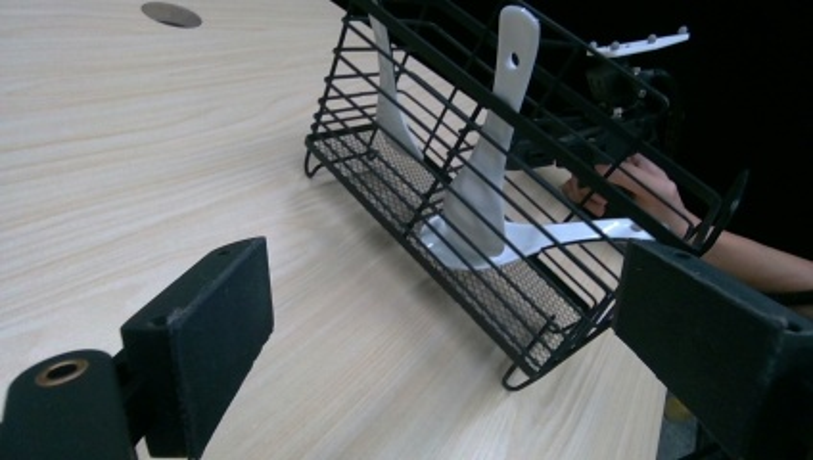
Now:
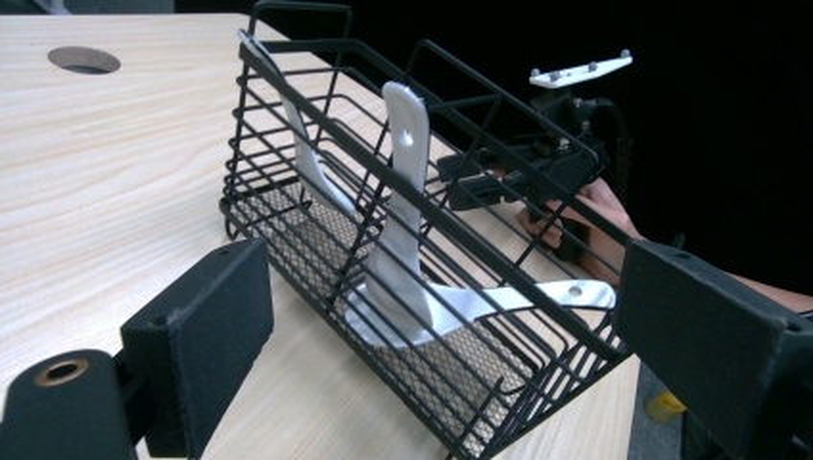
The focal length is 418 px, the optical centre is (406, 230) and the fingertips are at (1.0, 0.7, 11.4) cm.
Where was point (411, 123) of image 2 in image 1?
[522, 44]
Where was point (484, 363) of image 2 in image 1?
[540, 297]
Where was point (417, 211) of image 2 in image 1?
[511, 129]
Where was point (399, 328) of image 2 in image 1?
[480, 247]
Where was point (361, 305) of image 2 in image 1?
[442, 228]
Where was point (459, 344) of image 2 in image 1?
[518, 278]
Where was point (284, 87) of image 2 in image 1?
[388, 19]
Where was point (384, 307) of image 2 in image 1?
[466, 229]
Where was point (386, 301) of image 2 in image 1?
[468, 221]
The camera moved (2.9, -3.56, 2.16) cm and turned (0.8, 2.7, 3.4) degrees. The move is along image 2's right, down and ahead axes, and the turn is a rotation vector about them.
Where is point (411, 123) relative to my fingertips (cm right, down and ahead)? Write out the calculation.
Match in image 1: (522, 44)
Lens distortion: small
Without the rotation = (522, 44) rotated by (-0.8, -2.7, -3.4) degrees = (490, 47)
Disparity in x = 490 − 411 = 79 px
Pixels from centre = 490 − 406 = 84 px
Depth = (focal length × move right − pixels from centre × move ahead) / disparity = (418 × 2.9 − 84 × 2.16) / 79 = (1212.2 − 181.44) / 79 = 1030.76 / 79 = 13.0 cm
Right of the camera = (x − centre x) × depth / focal length = (411 − 406) × 13.0 / 418 = 0.2 cm
Down from the camera = (y − centre y) × depth / focal length = (123 − 230) × 13.0 / 418 = -3.3 cm
Offset = (right, down, depth) − fingertips = (0.2, -3.3, 13.0) − (1.0, 0.7, 11.4) = (-0.8, -4.0, 1.6) cm
Is that point where the fingertips would close? no
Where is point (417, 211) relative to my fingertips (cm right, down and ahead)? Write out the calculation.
Match in image 1: (511, 129)
Lens distortion: small
Without the rotation = (511, 129) rotated by (-0.8, -2.7, -3.4) degrees = (484, 131)
Disparity in y = 131 − 211 = -80 px
Pixels from centre = 131 − 230 = -99 px
Depth = (focal length × move down − pixels from centre × move ahead) / disparity = (418 × (-3.56) − (-99) × 2.16) / (-80) = (-1488.08 − (-213.84)) / (-80) = -1274.24 / (-80) = 15.9 cm
Right of the camera = (x − centre x) × depth / focal length = (417 − 406) × 15.9 / 418 = 0.4 cm
Down from the camera = (y − centre y) × depth / focal length = (211 − 230) × 15.9 / 418 = -0.7 cm
Offset = (right, down, depth) − fingertips = (0.4, -0.7, 15.9) − (1.0, 0.7, 11.4) = (-0.6, -1.4, 4.5) cm
Is that point where the fingertips would close? no
